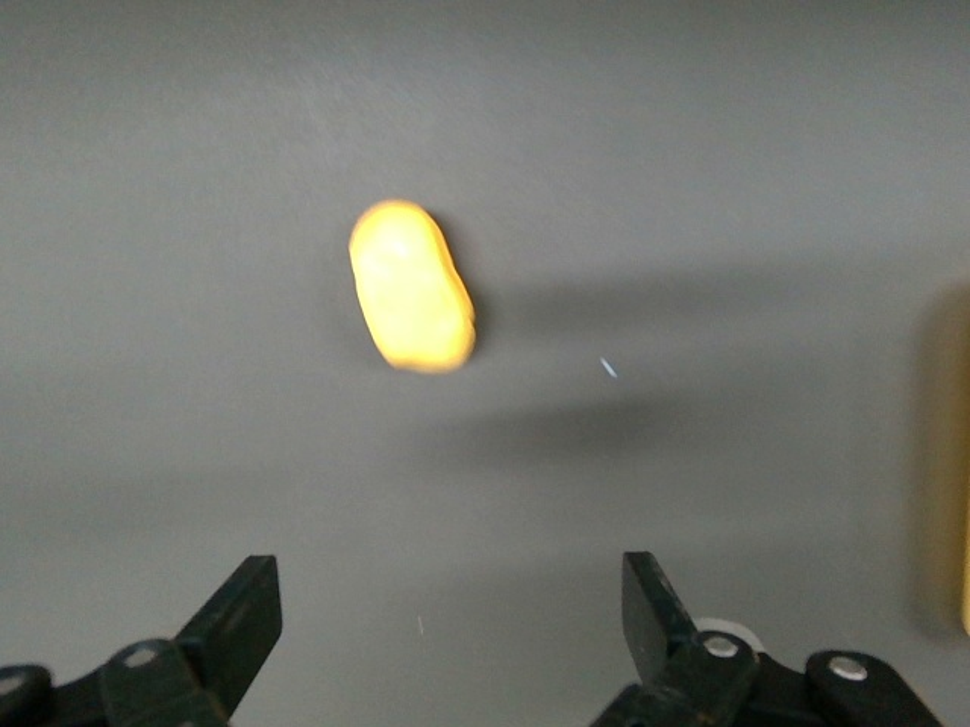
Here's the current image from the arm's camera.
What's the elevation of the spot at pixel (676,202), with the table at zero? 0 millimetres
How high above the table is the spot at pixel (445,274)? 41 millimetres
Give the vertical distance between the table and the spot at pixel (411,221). 41 millimetres
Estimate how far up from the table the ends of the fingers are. 202 millimetres
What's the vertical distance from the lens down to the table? 345 millimetres
